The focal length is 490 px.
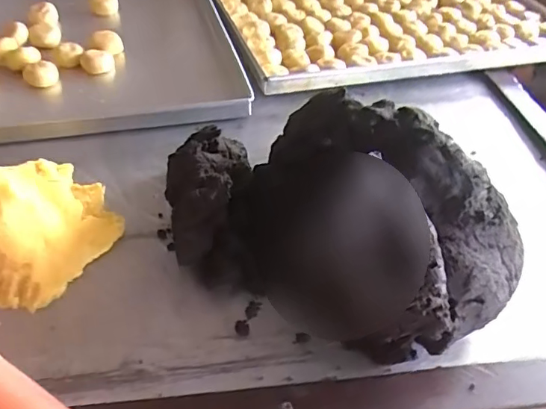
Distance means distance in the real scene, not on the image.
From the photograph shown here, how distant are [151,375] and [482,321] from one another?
25.3 centimetres

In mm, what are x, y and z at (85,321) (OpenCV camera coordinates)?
(-152, 95, 395)

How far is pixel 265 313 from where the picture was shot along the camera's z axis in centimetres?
41.8

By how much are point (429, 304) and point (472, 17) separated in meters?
0.607

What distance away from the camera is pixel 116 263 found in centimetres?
44.3

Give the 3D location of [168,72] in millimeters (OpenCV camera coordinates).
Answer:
(-197, -249, 920)

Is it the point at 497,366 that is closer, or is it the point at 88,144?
the point at 497,366

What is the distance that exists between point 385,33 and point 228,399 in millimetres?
571

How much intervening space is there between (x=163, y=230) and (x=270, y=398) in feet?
0.624

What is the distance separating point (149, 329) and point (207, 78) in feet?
2.354

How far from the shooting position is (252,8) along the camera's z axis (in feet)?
2.534

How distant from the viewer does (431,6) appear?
805 mm

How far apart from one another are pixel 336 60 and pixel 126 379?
47.1 centimetres

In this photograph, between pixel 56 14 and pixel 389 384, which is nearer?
pixel 389 384

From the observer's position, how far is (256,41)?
690mm

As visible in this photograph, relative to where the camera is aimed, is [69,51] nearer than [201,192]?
No

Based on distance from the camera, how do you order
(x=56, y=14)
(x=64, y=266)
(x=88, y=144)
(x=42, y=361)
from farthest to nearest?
(x=56, y=14) > (x=88, y=144) > (x=64, y=266) > (x=42, y=361)

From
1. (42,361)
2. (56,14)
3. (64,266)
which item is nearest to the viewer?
(42,361)

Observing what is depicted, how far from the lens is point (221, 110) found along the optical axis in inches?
22.54

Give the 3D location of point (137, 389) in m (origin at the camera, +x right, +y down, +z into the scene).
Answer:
(-0.101, 0.137, 0.361)

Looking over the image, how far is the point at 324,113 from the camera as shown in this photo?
447 mm

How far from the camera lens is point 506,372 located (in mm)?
393

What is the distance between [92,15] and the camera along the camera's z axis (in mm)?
713
